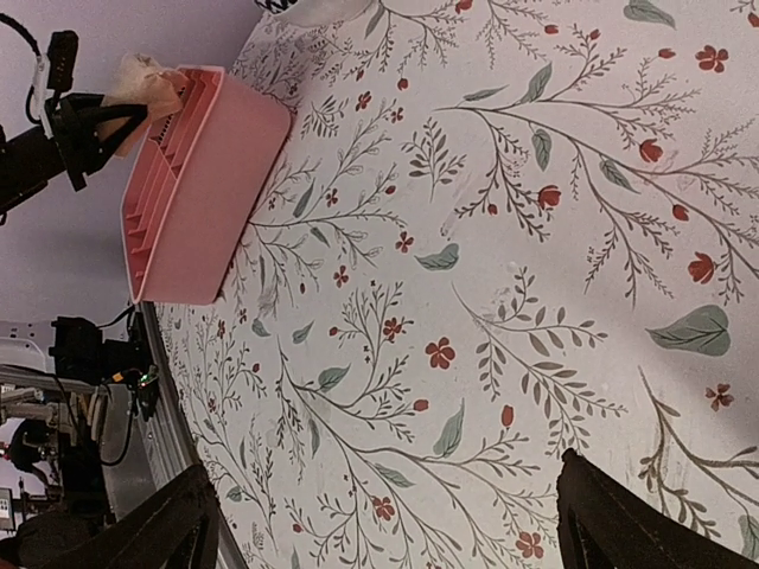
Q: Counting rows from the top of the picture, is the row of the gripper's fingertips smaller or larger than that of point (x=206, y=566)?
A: The row number is smaller for the gripper's fingertips.
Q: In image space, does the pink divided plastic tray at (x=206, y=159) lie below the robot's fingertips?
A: No.
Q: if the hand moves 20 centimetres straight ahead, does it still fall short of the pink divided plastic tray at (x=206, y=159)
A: yes
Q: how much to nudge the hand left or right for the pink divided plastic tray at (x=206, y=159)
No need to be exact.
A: About 0.15 metres to the left.
